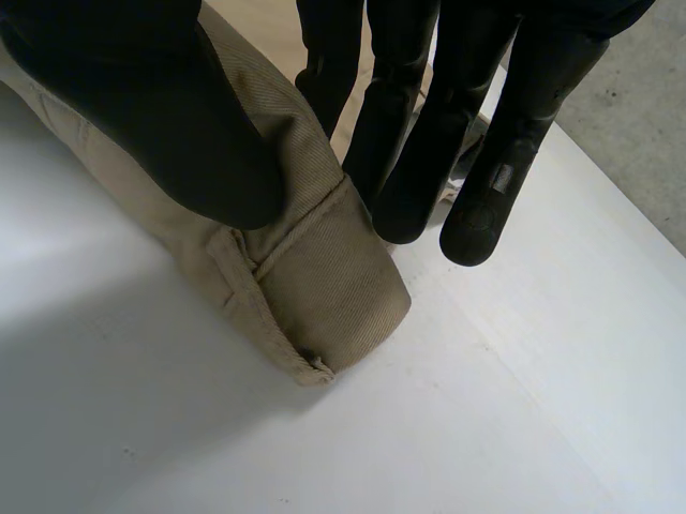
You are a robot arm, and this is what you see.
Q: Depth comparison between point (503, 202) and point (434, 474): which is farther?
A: Point (434, 474).
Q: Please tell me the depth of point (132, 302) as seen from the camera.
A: 0.137 m.
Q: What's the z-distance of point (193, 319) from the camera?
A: 0.145 m.
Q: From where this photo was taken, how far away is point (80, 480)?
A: 0.105 m.
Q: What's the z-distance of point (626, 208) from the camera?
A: 0.584 m.
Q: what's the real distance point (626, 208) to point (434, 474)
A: 0.578 m.
